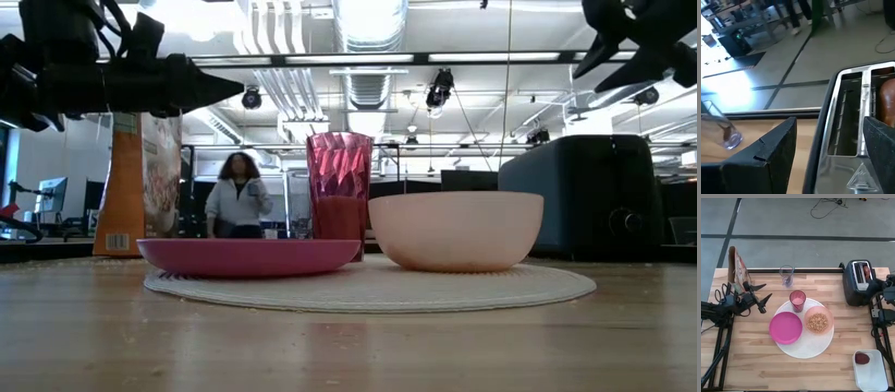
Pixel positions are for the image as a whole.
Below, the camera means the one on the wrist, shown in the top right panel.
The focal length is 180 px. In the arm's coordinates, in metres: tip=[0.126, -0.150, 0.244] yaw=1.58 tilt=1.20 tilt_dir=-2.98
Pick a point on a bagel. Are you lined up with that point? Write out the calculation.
Bagel: pixel (889, 101)
Where the gripper would land if it went straight down: (860, 176)
Error right in the image ≈ 0.049 m
Error up in the image ≈ 0.083 m
Image right, in the arm's axes = (cos(yaw), sin(yaw)) = (cos(1.58), sin(1.58)) = (-0.009, 1.000)
Image up, in the arm's axes = (-sin(yaw), cos(yaw)) = (-1.000, -0.009)
Move = error right × image right + error up × image up = 0.049 × (-0.009, 1.000) + 0.083 × (-1.000, -0.009) = (-0.083, 0.048) m
New position = tip + move = (0.126, -0.150) + (-0.083, 0.048) = (0.043, -0.102) m
Distance to move = √((-0.083)² + 0.048²) = 0.096 m
Lined up (within 0.02 m)? 0.096 ≥ 0.02, so no
